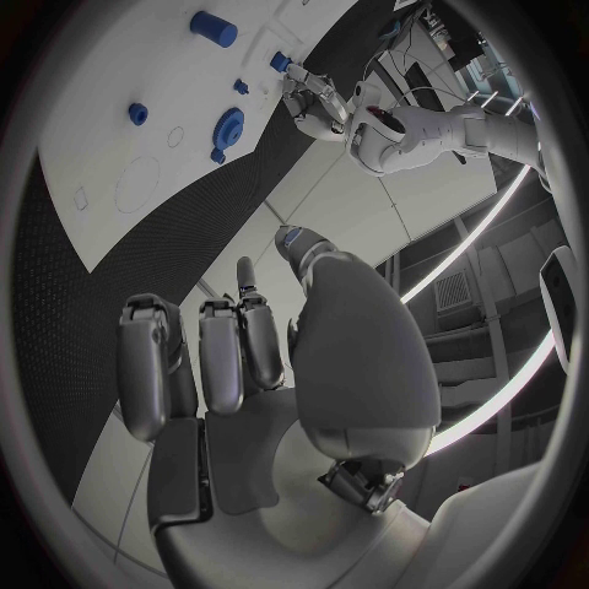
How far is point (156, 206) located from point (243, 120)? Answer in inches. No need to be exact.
Approx. 7 inches
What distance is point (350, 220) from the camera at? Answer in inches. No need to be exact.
Approx. 42 inches
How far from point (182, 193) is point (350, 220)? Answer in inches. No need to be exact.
Approx. 42 inches
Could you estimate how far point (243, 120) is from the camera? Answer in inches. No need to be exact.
Approx. 8 inches
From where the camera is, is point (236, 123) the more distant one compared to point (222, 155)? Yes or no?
No
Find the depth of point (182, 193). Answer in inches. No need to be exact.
Approx. 9 inches
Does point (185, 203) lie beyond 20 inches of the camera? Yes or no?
No
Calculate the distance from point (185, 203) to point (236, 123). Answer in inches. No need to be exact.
Approx. 6 inches
